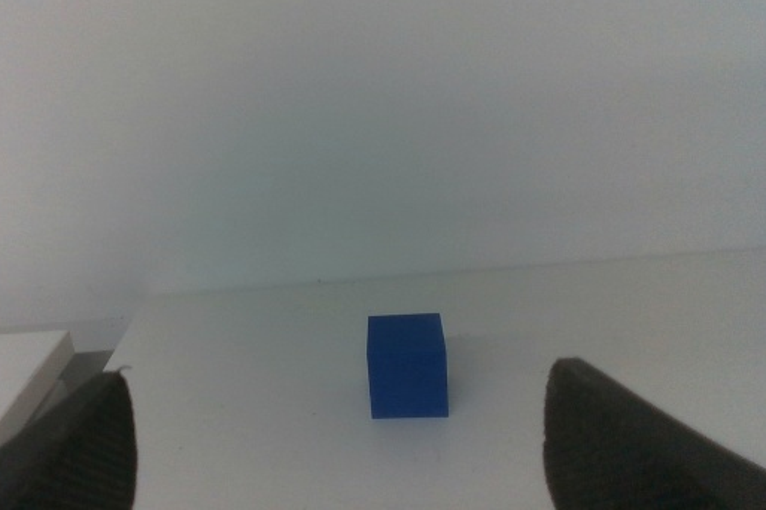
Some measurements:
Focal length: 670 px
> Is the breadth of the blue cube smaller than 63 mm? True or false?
True.
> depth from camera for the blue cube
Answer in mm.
444
